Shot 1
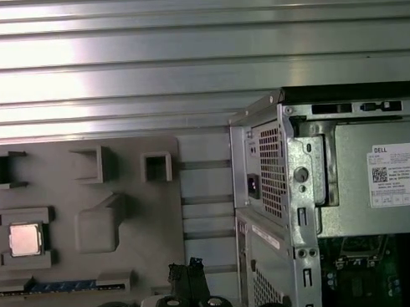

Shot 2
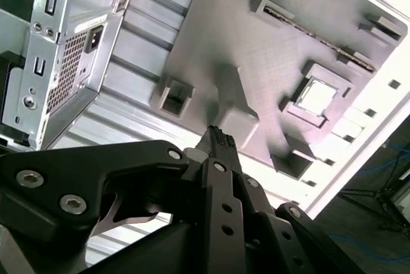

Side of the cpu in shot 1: left.
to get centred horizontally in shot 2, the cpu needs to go left.
